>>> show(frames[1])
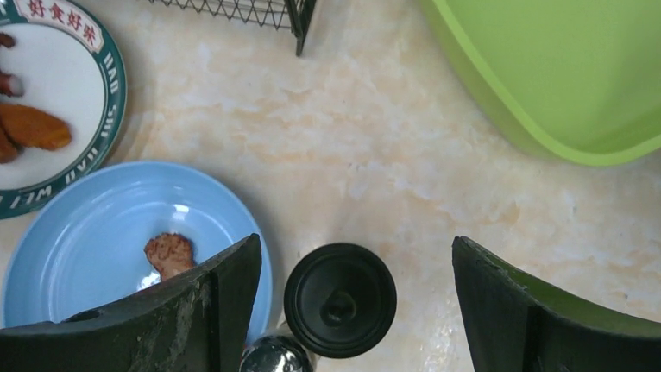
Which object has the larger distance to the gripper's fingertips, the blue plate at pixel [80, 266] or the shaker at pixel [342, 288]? blue plate
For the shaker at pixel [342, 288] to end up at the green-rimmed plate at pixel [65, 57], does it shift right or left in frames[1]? left
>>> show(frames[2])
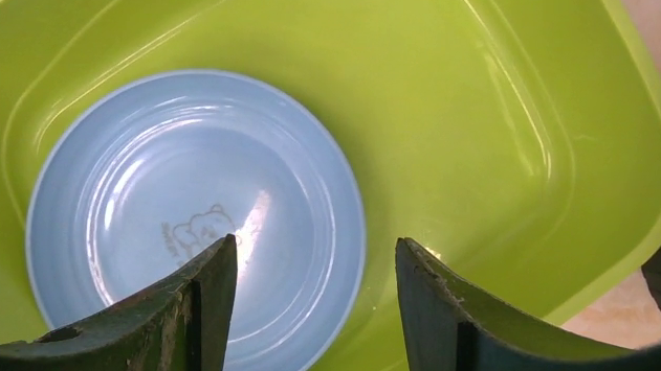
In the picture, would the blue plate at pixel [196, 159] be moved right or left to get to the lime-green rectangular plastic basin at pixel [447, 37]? right
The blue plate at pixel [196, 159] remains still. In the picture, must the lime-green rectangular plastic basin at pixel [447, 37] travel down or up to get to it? down
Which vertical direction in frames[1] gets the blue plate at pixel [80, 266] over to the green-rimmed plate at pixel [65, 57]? up
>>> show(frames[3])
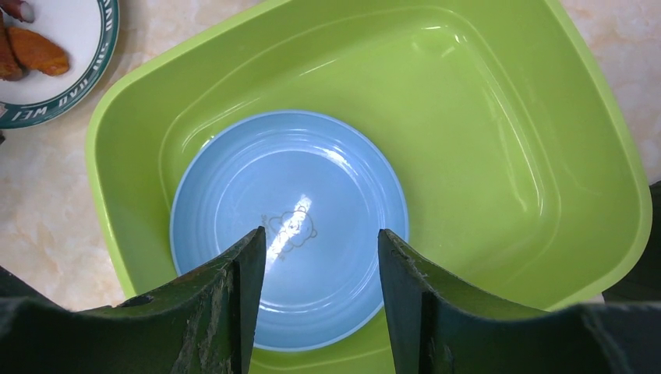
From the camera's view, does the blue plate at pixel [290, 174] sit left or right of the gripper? left
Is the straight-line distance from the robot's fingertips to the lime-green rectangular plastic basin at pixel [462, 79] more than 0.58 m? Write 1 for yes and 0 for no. 0
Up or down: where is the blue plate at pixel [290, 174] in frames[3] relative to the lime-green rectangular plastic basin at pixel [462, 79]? down
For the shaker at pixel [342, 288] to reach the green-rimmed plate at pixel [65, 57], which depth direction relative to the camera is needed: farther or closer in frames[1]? farther
